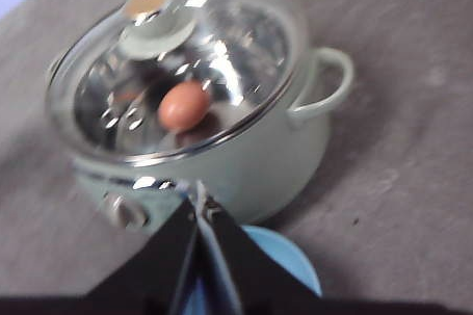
gripper to the brown egg located at (184, 105): go left or go right?
Answer: left
Distance between end-effector fingertips and the lid located at (216, 34), in mm? A rough figure will do.
Answer: 358
In gripper-forward terms, how far away is the brown egg located at (184, 105) from the tips, in mm? A rough figure will do.
Answer: 303
